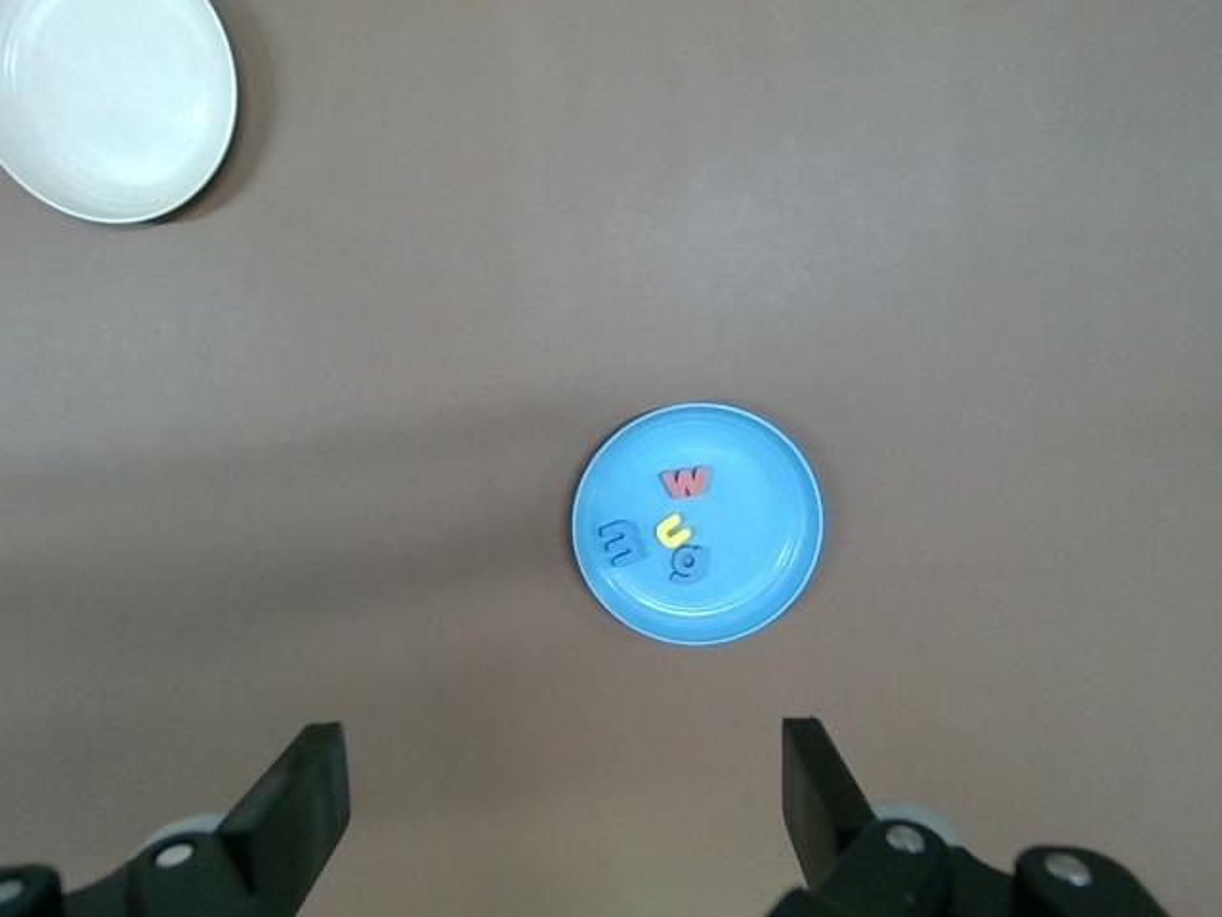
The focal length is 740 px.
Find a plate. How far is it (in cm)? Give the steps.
Location: (697, 507)
Endpoints: (573, 524), (821, 524)
Span in pixels = 821 - 573 = 248 px
Actual span: about 19.7 cm
Depth = focal length * actual span / span in pixels = 740 * 19.7 / 248 = 58.8 cm
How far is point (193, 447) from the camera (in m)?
0.60
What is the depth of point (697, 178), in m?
0.56
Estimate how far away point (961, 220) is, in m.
0.56
